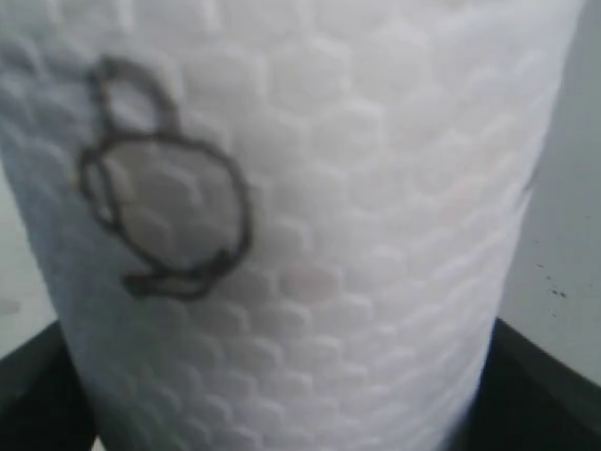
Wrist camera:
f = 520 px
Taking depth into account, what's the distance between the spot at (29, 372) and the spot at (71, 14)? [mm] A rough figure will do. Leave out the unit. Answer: 51
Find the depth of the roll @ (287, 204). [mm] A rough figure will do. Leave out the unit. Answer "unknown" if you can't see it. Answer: 50
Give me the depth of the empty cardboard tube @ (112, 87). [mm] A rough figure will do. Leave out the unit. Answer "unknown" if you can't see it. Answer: unknown
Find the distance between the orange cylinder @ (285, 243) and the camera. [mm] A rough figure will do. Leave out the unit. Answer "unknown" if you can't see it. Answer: unknown
